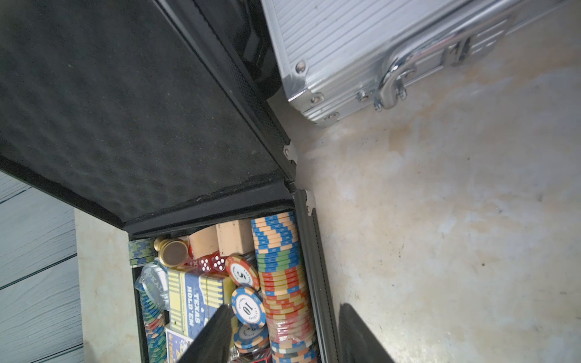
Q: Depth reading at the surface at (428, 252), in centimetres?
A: The depth is 14.3 centimeters.
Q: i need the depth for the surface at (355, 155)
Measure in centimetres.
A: Its depth is about 16.7 centimeters.
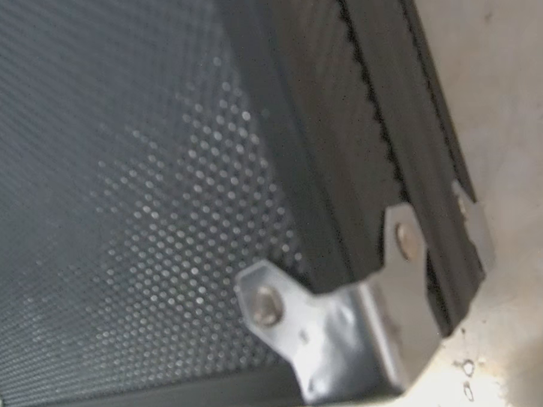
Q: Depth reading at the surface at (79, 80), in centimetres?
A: The depth is 8.2 centimeters.
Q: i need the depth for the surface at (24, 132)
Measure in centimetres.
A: Its depth is about 9.9 centimeters.
